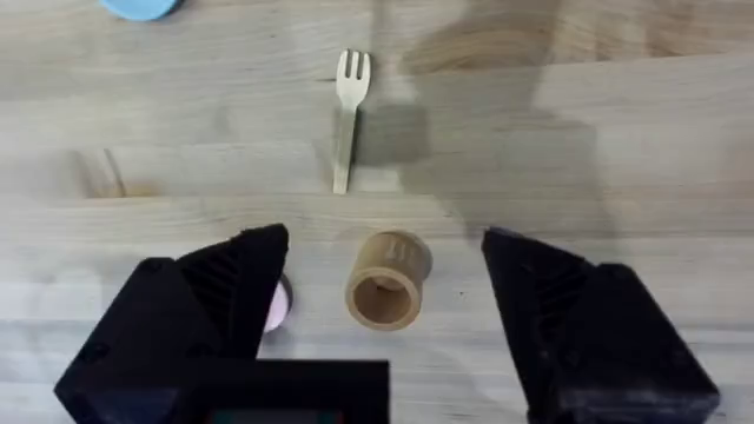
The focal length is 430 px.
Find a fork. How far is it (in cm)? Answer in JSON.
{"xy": [355, 64], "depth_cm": 31.6}
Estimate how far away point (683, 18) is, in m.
0.280
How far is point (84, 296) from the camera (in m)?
0.444
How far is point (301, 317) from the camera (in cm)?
41.7
